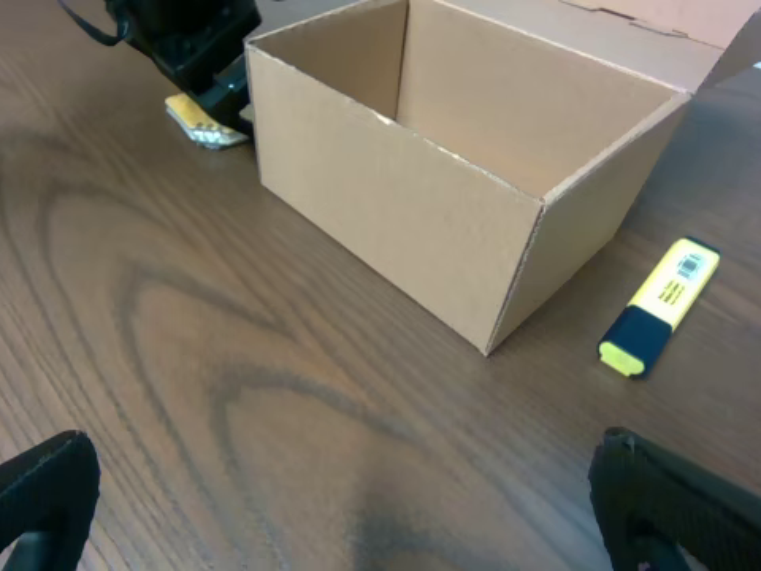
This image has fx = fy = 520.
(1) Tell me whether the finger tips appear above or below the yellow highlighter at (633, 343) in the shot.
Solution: The finger tips appear below the yellow highlighter at (633, 343) in the shot.
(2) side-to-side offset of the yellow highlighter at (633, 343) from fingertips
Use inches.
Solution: Lining my fingers up with the yellow highlighter at (633, 343) takes a sideways move of 5.7 inches to the right.
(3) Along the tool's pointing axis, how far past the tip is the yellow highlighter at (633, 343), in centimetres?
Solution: In the gripper's forward direction, the gap from the tips to the yellow highlighter at (633, 343) measures 14.7 centimetres.
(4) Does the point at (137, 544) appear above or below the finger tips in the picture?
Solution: The point at (137, 544) appears below the finger tips in the picture.
